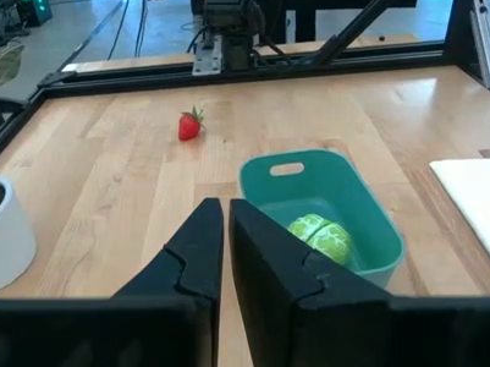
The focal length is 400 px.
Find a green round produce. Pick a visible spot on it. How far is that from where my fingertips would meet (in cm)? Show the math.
Where the fingertips would meet: at (228, 220), depth ≈ 11.0 cm
Green round produce: at (325, 236), depth ≈ 32.1 cm
Ahead = object depth - fingertip depth = 32.1 - 11.0 = 21.1 cm
Right of the fingertips ≈ 9.9 cm
Down from the fingertips ≈ 5.0 cm
Distance = sqrt(ahead^2 + right^2 + down^2) = sqrt(21.1^2 + 9.9^2 + 5.0^2) = 23.8 cm
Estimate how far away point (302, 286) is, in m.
0.06
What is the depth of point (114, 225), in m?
0.43
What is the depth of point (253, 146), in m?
0.53
